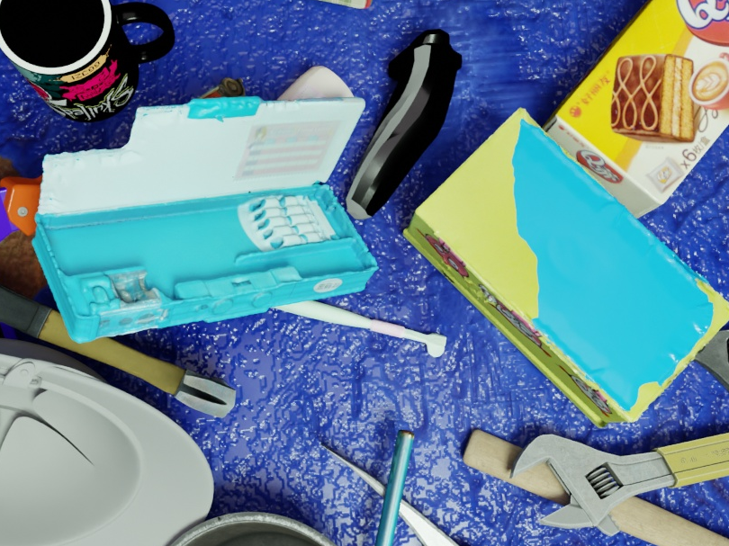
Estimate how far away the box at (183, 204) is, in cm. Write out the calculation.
Edge pixels: (33, 247), (338, 201)
Physical size ≈ 20.5 cm
Apparent size = √((338 − 33)² + (247 − 201)²) = 308 px
Focal length ≈ 830 px
Distance = focal length × physical size ÷ apparent size = 830 × 20.5 ÷ 308 = 55.2 cm
